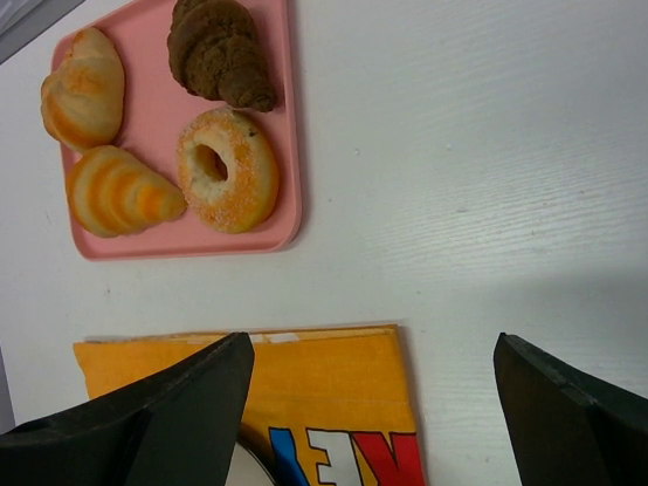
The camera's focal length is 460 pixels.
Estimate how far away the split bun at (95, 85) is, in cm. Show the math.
Physical size: about 9.3 cm
Edges: (59, 139), (117, 53)
Size in the image = sqrt((117 - 59)^2 + (139 - 53)^2) = 104 px
Depth = focal length * physical size / size in the image = 460 * 9.3 / 104 = 41.1 cm
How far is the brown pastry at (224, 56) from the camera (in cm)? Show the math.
Physical size: about 6.7 cm
Edges: (169, 56), (266, 56)
Size in the image = 266 - 169 = 97 px
Depth = focal length * physical size / size in the image = 460 * 6.7 / 97 = 31.8 cm
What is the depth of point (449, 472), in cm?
30.4
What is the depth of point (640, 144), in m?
0.230
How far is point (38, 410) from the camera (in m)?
0.601
